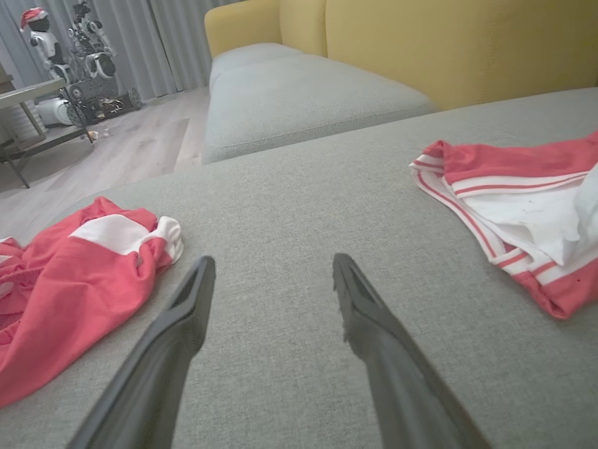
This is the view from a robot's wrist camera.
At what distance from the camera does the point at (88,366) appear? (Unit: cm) 20.0
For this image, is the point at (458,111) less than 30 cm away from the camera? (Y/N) N
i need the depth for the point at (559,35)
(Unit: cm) 62.2
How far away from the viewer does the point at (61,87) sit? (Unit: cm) 171.6
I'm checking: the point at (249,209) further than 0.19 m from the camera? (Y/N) Y
